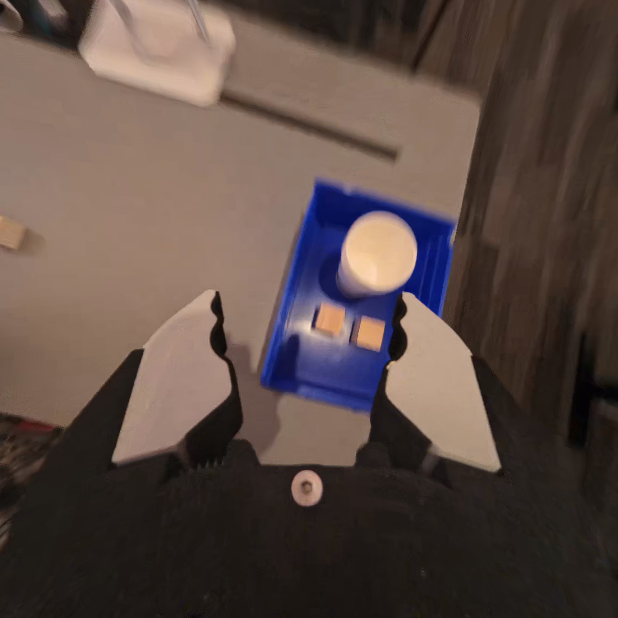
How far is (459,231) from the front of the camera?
4.307 ft

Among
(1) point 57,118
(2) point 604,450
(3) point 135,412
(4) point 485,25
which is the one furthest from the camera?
(4) point 485,25

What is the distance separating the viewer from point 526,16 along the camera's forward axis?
1.479m

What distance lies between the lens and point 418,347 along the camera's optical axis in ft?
0.293

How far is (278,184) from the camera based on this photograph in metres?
0.458

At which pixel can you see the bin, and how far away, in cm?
[301,301], 43.8 cm

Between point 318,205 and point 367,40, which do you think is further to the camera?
point 367,40

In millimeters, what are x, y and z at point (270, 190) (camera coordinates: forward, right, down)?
(455, -67, -209)

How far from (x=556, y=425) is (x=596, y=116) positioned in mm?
1713

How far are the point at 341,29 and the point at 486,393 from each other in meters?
1.813

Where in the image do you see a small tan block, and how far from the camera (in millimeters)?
[11,232], 391 millimeters

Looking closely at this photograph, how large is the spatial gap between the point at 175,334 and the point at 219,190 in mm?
426

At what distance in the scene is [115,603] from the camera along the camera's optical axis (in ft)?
0.120

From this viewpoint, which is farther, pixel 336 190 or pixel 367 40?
pixel 367 40

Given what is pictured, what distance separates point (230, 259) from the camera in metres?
0.436

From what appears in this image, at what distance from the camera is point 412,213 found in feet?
1.217

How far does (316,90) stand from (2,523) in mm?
813

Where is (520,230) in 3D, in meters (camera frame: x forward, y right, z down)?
(1.344, 1.099, -0.405)

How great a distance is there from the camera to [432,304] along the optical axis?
14.72 inches
